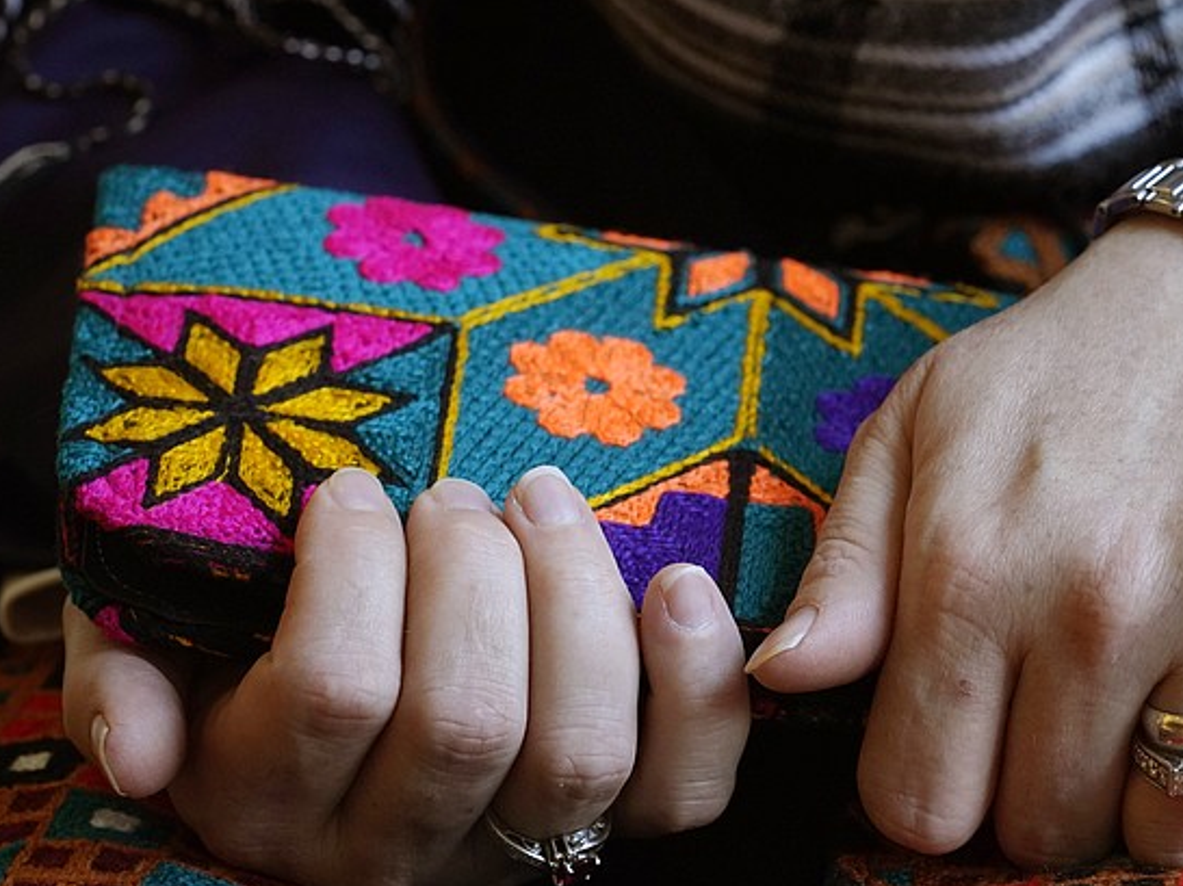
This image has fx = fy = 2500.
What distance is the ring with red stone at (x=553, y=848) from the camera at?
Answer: 0.375 m
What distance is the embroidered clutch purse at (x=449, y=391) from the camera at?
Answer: 0.389 m
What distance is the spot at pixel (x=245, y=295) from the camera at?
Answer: 0.399 m
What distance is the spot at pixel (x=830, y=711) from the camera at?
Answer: 0.371 m
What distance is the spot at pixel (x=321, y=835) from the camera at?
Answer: 0.378 m
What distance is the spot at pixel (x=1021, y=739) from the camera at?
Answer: 0.358 m
